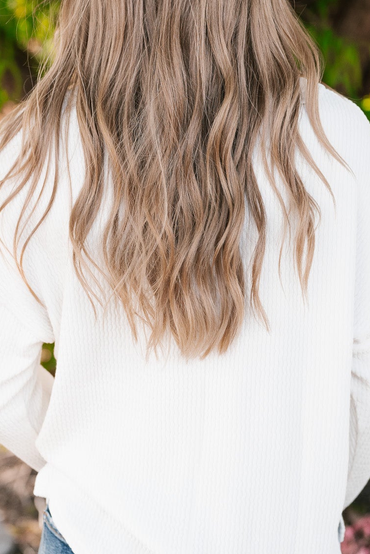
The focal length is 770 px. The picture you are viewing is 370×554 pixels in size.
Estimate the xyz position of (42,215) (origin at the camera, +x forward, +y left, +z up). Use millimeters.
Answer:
(1034, 191, 82)

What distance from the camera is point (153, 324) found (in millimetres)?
1044

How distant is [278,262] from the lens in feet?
3.48

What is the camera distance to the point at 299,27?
3.64 ft

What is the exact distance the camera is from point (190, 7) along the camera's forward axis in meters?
1.01

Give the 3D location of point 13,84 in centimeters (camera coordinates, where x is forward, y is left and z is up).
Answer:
(276, 61, 68)

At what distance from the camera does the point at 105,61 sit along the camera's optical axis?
103 centimetres

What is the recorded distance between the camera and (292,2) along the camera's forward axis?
98.1 inches

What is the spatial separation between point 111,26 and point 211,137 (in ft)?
0.65

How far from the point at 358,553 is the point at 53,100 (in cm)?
203

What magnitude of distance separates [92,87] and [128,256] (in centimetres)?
23

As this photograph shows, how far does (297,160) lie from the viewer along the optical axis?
1047 mm

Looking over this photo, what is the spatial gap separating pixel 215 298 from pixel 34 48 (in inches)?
92.3

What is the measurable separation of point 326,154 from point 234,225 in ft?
0.54

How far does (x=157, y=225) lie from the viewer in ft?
3.33

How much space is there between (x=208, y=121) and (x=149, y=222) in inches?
6.1

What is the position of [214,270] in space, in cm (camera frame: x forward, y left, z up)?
(104, -4, 1)

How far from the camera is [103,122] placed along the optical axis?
100cm
